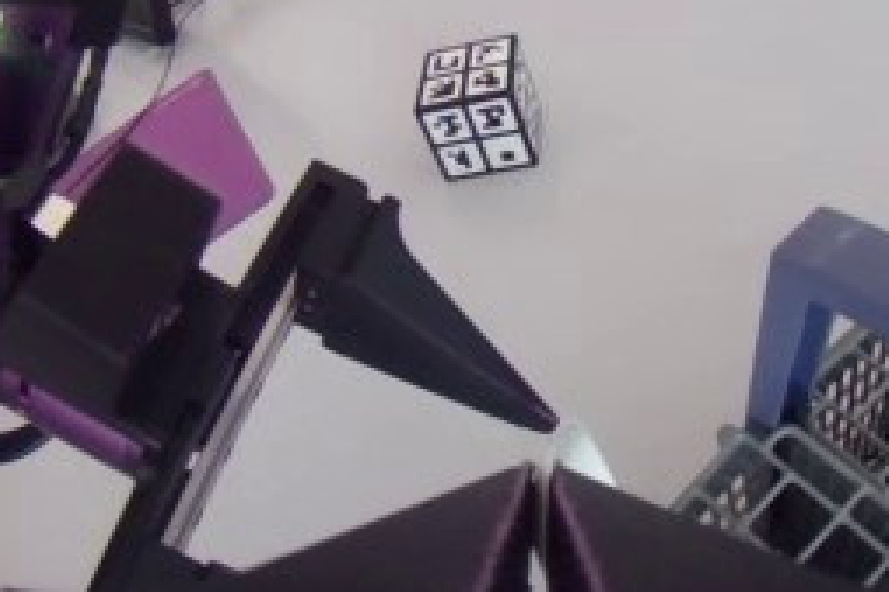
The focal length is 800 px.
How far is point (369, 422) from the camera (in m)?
0.397
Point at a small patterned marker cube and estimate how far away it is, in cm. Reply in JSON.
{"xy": [481, 103], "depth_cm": 44.9}
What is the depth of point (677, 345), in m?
0.383
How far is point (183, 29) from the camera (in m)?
0.765
